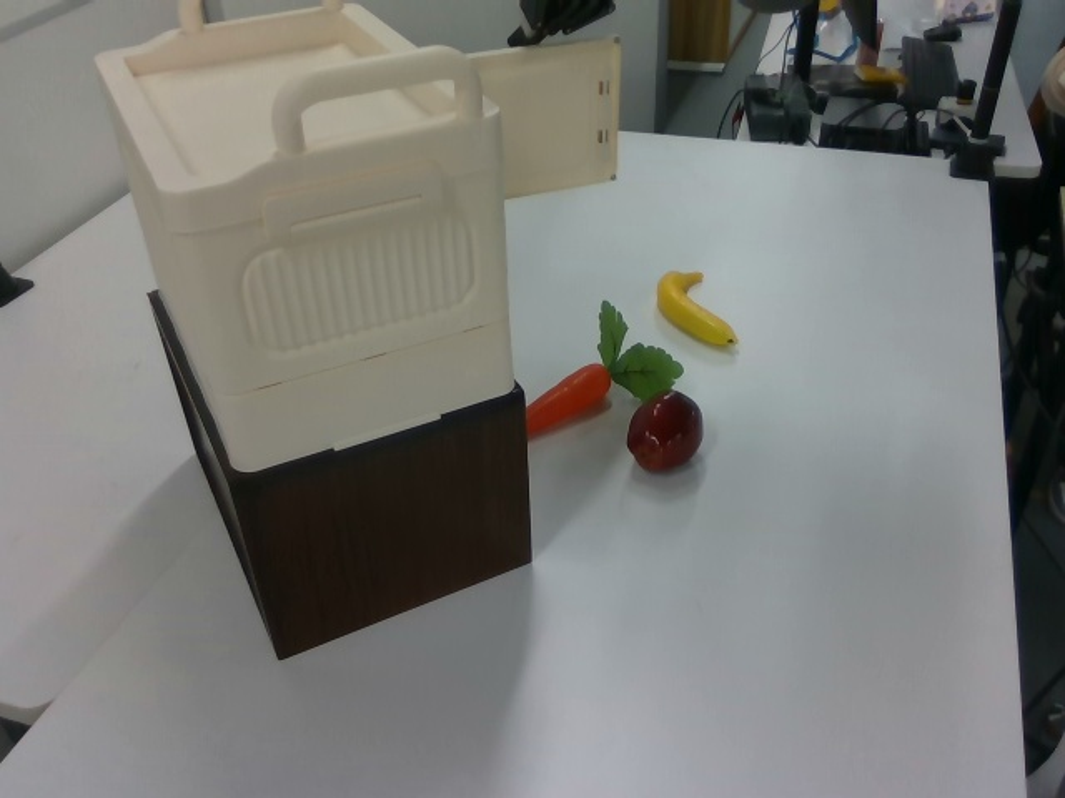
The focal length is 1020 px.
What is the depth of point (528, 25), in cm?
101.4
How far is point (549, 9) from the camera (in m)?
0.99
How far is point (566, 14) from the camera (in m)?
0.99
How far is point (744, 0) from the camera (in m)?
0.85
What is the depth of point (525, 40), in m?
1.03
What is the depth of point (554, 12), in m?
0.99
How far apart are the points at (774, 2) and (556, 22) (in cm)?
26.0
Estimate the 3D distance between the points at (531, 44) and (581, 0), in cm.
7.6
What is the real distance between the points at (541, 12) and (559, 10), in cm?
1.9
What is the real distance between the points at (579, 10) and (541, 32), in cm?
4.4
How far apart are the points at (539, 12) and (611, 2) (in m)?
0.09
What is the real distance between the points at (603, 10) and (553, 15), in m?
0.07
